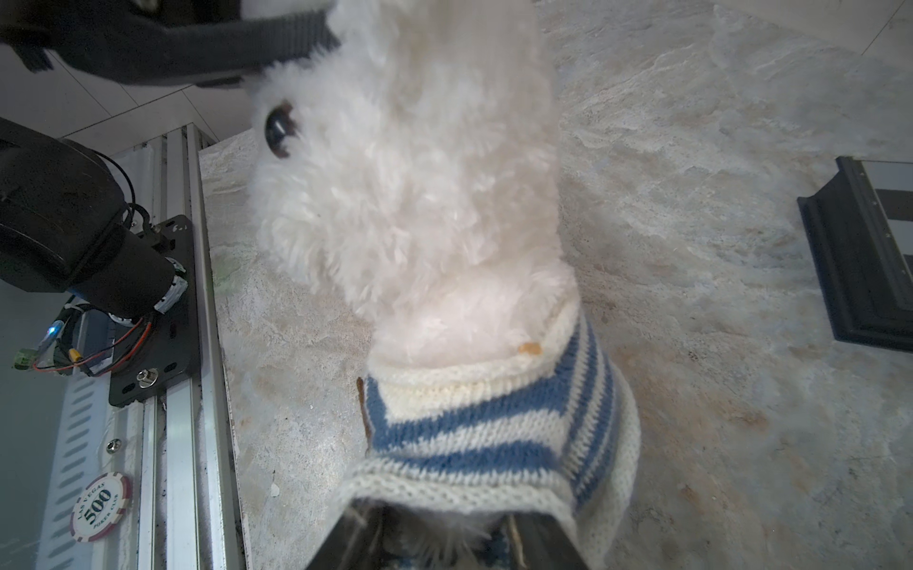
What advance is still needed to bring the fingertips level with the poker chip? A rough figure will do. 0.09 meters
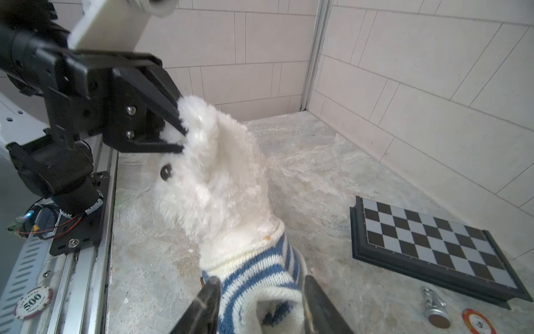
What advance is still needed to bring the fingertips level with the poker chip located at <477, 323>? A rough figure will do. 0.10 meters
